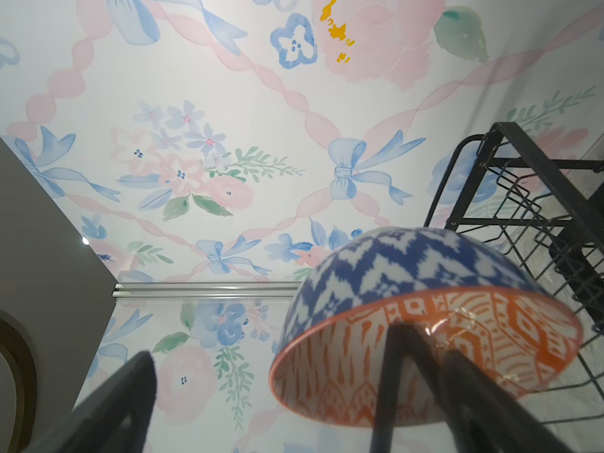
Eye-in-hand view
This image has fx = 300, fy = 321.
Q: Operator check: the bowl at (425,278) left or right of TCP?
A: Right.
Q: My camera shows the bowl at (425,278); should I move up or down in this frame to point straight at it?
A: Up.
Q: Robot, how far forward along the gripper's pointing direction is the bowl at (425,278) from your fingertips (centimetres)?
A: 0.7 cm.
